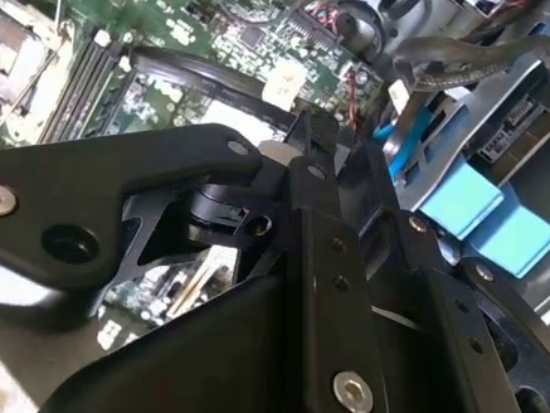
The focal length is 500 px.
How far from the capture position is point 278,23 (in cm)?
30.5

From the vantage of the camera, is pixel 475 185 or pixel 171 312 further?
pixel 171 312

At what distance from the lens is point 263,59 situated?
31.7cm

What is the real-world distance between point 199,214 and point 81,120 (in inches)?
10.65

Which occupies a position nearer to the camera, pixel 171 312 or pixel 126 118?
pixel 126 118

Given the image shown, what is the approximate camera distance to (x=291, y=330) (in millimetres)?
76

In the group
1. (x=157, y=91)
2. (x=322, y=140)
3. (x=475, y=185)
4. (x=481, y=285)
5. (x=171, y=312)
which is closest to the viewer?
(x=481, y=285)

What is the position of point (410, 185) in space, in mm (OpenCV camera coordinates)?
(60, -9, 217)

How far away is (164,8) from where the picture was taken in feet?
1.031

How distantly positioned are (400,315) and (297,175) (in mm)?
38

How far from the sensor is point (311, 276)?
0.266 feet

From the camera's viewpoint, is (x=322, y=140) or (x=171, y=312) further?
(x=171, y=312)

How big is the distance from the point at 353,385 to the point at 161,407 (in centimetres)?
2.4

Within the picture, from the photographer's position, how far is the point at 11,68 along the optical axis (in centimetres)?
35.0

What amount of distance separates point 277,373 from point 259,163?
5.0cm

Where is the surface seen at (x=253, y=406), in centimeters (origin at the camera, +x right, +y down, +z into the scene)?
(-0.3, 2.6, 6.7)

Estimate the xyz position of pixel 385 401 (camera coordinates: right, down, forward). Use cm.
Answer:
(1.5, 2.5, 6.6)

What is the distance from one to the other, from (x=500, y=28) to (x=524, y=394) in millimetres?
175

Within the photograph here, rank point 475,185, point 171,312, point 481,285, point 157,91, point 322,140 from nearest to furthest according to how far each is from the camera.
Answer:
point 481,285 → point 322,140 → point 475,185 → point 157,91 → point 171,312

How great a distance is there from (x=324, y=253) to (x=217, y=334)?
2.4 cm

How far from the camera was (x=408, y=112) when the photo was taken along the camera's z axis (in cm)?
21.5

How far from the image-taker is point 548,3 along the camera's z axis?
193 mm

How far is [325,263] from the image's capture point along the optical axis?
0.085 metres
